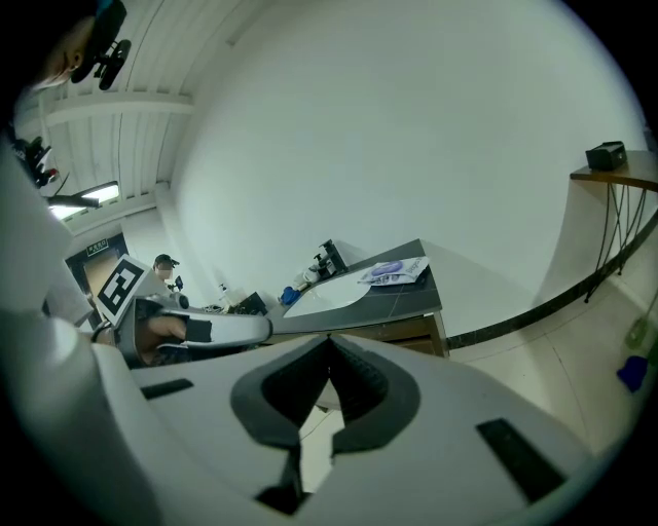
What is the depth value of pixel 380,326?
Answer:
Roughly 31.2 cm from the viewpoint.
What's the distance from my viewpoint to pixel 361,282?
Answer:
50.6 cm or so.
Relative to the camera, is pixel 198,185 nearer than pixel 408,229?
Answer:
No
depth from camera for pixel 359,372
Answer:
Pixel 359,372 sits about 7.2 cm away.
